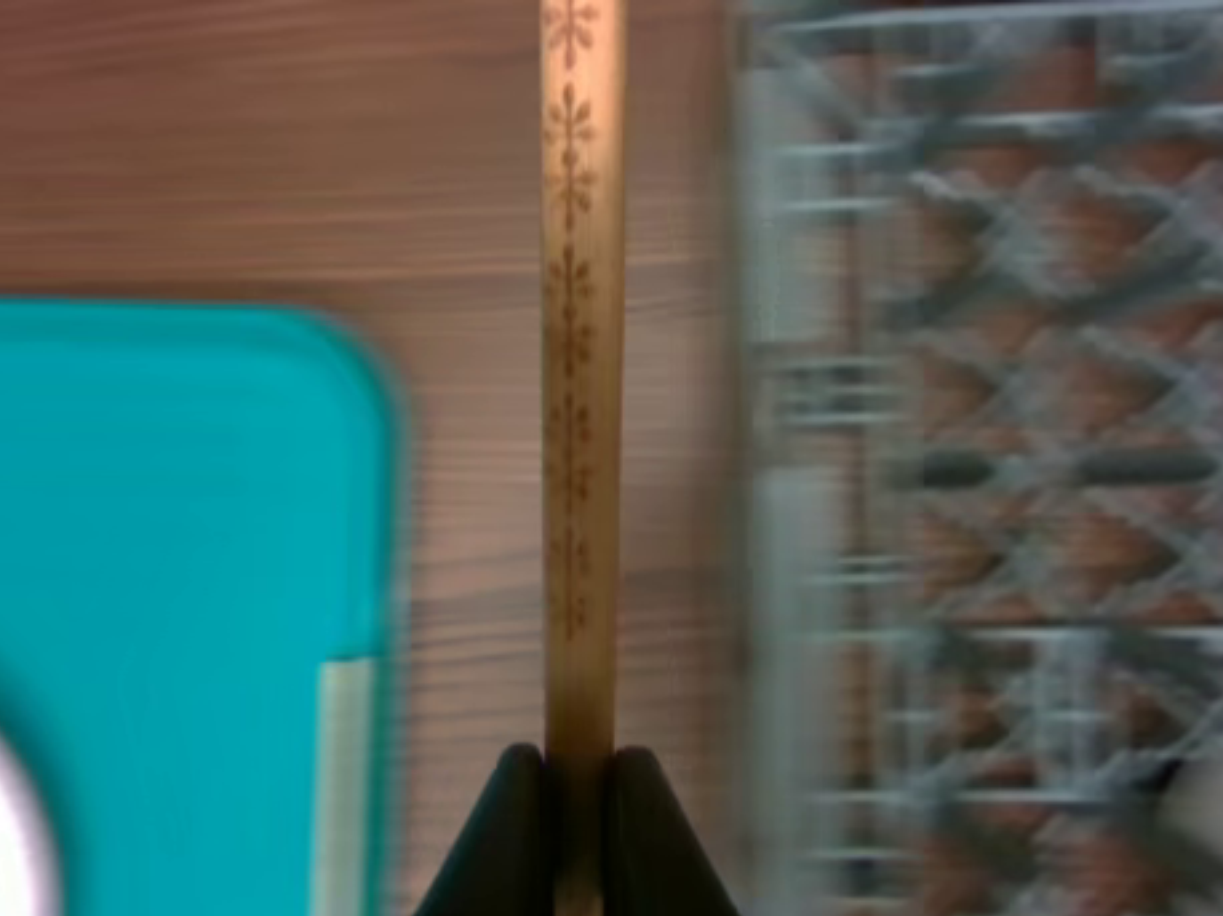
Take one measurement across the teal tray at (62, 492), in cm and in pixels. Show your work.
True size ≈ 20.2 cm
Edge pixels: (56, 845), (65, 302)
Size in pixels = sqrt((65 - 56)^2 + (845 - 302)^2) = 543 px
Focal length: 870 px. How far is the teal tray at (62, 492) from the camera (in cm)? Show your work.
Distance = focal length * true size / size in pixels = 870 * 20.2 / 543 = 32.4 cm
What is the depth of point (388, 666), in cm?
31.1
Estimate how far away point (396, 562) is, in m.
0.31
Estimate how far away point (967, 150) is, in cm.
28.7
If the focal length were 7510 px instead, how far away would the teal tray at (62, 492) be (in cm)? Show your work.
Distance = focal length * true size / size in pixels = 7510 * 20.2 / 543 = 279.4 cm
